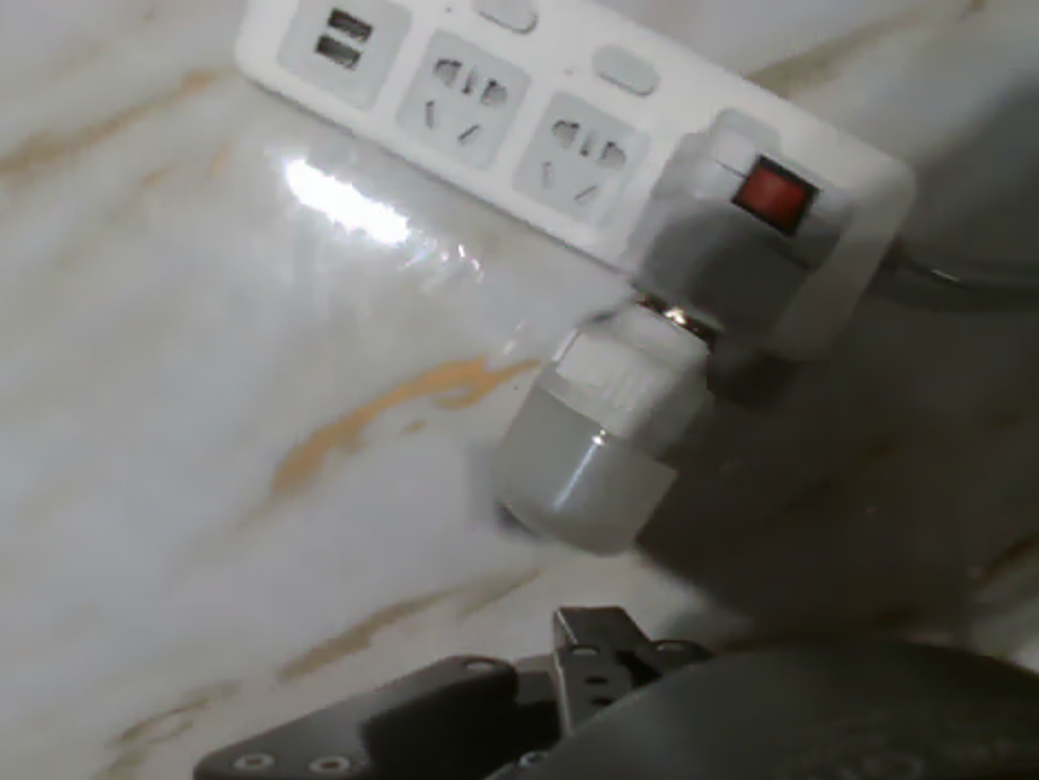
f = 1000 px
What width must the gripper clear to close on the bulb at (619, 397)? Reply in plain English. A gripper closing on the bulb at (619, 397) needs an opening of about 4.1 cm.
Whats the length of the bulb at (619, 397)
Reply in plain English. The actual length of the bulb at (619, 397) is close to 6.9 cm.
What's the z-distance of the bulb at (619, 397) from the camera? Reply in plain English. The estimated depth of the bulb at (619, 397) from the camera is 27.0 cm.
